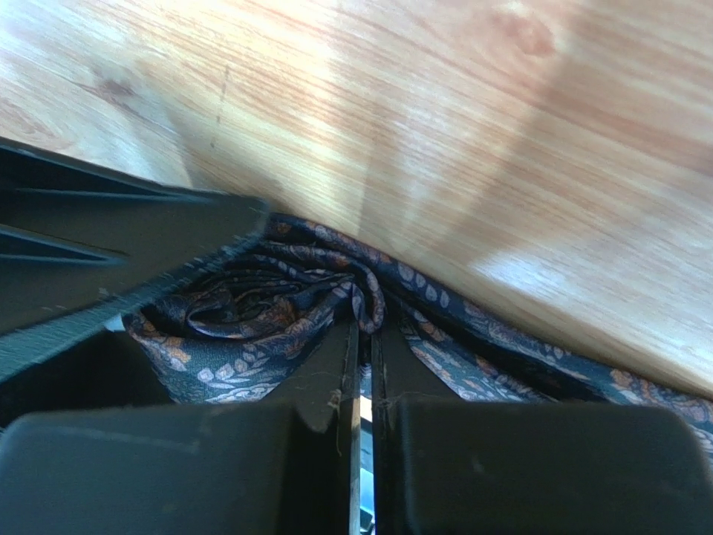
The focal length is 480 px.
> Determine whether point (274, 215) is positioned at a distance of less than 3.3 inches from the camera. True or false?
False.
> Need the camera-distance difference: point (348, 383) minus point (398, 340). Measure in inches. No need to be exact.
-1 inch.
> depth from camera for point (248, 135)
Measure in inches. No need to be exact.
5 inches.
